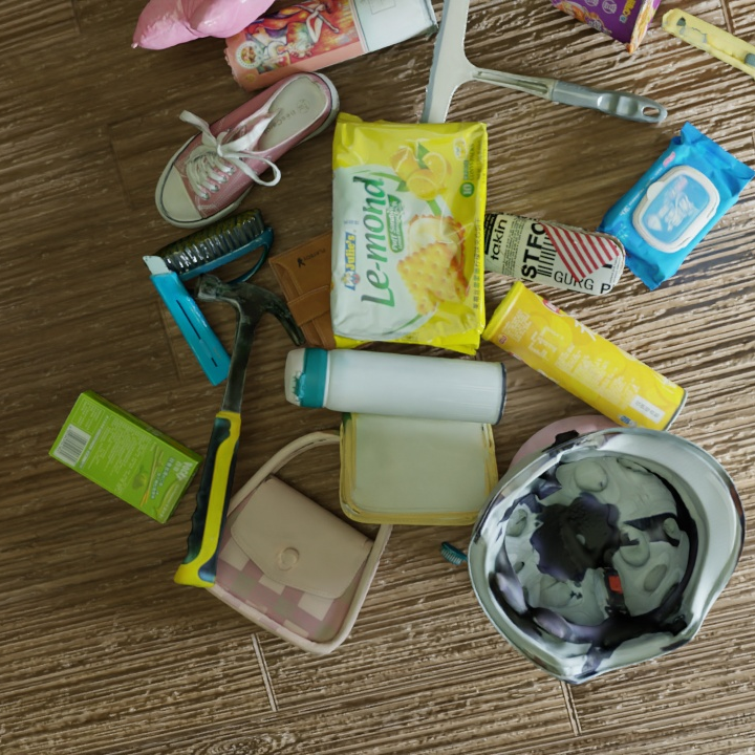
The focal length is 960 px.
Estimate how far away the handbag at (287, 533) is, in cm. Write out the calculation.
Edge pixels: (337, 434), (255, 624)
Real span across the view ≈ 22.9 cm
Apparent span = √((337 - 255)² + (624 - 434)²) = 207 px
Depth = focal length × real span / apparent span = 960 × 22.9 / 207 = 106.2 cm
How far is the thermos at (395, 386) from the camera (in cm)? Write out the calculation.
Edge pixels: (285, 375), (506, 394)
Real span across the view ≈ 22.9 cm
Apparent span = √((506 - 285)² + (394 - 375)²) = 222 px
Depth = focal length × real span / apparent span = 960 × 22.9 / 222 = 99.0 cm
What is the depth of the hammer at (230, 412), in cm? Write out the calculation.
Edge pixels: (228, 282), (206, 588)
Real span across the view ≈ 32.5 cm
Apparent span = √((228 - 206)² + (588 - 282)²) = 307 px
Depth = focal length × real span / apparent span = 960 × 32.5 / 307 = 101.6 cm
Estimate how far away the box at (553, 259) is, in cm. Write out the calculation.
Edge pixels: (484, 239), (623, 269)
Real span across the view ≈ 14.6 cm
Apparent span = √((623 - 484)² + (269 - 239)²) = 142 px
Depth = focal length × real span / apparent span = 960 × 14.6 / 142 = 98.7 cm
